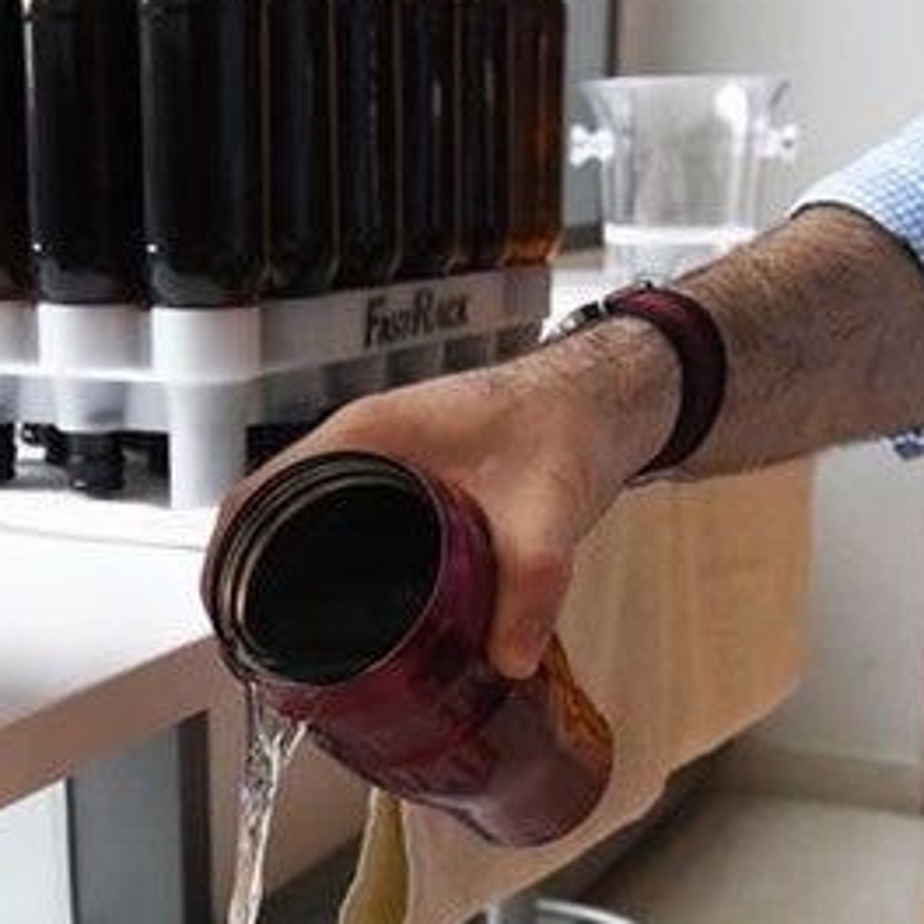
Between the clear plastic pitcher at (680, 166) and the wristwatch at (687, 355), the more distant from the lens is the clear plastic pitcher.
The direct distance between the brown glass bottle at (537, 124) and the clear plastic pitcher at (680, 166) works out to 3 ft.
Relative to the camera, the brown glass bottle at (537, 124) sits at a depth of 6 ft.
The camera is separated from the spot at pixel (47, 890) by 9 ft.
As for the spot at pixel (442, 236) and the spot at pixel (78, 43), the farther away is the spot at pixel (442, 236).
